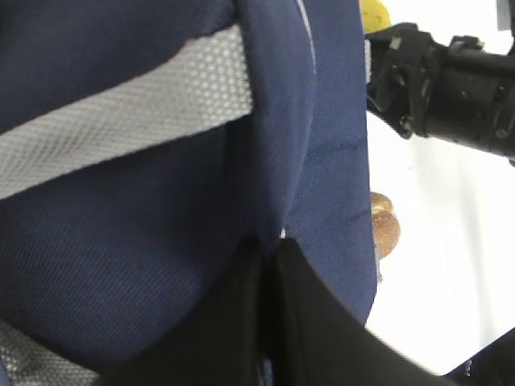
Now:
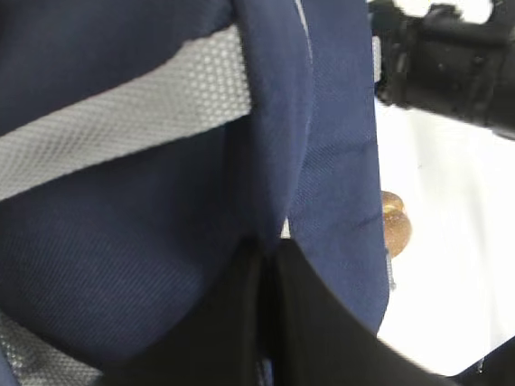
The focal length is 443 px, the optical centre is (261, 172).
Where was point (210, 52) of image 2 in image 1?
[213, 51]
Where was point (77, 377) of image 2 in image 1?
[73, 380]
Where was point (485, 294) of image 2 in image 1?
[478, 295]
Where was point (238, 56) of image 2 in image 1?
[240, 55]
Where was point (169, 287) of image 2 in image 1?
[168, 289]
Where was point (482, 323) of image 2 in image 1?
[474, 324]
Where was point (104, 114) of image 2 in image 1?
[104, 113]
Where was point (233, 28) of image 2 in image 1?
[235, 27]
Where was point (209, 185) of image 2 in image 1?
[209, 186]
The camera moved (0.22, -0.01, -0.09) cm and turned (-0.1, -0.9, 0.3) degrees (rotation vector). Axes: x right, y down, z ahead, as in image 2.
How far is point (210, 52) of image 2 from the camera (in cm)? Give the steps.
Match in image 1: (213, 51)
Lens distortion: small
Without the rotation = (213, 51) rotated by (0.1, 0.9, -0.3) degrees = (219, 51)
Parallax in x = 219 − 210 = 9 px, too small to triangulate
Estimated depth ≈ 9.9 cm
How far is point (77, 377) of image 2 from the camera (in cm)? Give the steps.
Match in image 1: (73, 380)
Lens distortion: small
Without the rotation = (73, 380) rotated by (0.1, 0.9, -0.3) degrees = (82, 379)
Parallax in x = 82 − 77 = 5 px, too small to triangulate
Estimated depth ≈ 12.3 cm
